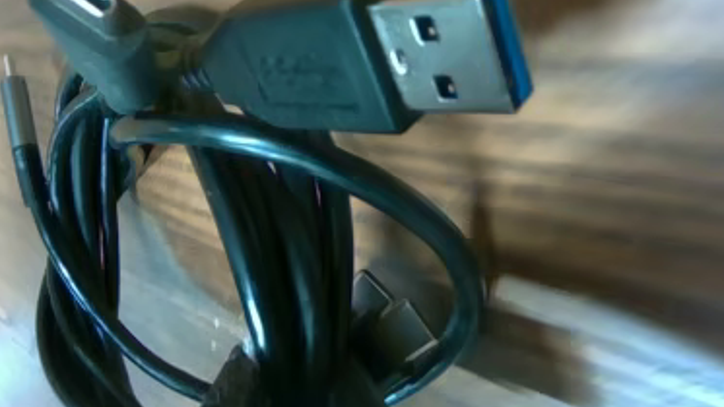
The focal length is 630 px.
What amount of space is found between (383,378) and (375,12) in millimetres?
70

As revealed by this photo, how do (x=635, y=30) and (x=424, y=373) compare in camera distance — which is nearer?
(x=635, y=30)

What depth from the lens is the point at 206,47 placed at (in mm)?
85

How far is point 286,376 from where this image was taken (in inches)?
3.71

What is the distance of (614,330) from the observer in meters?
0.093

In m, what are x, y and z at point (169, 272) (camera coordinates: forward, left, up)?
(0.186, 0.057, -0.020)

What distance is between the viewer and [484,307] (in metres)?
0.107

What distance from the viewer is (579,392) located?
0.101 meters

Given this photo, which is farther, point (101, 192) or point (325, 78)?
point (101, 192)

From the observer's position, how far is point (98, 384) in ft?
0.507

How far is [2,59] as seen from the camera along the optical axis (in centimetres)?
21.2

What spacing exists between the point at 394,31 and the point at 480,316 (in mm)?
50

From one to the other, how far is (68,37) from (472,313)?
0.073 m

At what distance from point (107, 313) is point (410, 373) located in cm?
8.9

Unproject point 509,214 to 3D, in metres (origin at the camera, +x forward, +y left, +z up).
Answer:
(0.096, -0.022, -0.001)

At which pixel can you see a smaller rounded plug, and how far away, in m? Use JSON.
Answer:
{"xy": [80, 8], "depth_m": 0.085}

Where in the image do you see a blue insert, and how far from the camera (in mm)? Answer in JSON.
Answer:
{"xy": [509, 43], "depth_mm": 62}

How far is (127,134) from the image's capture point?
101mm
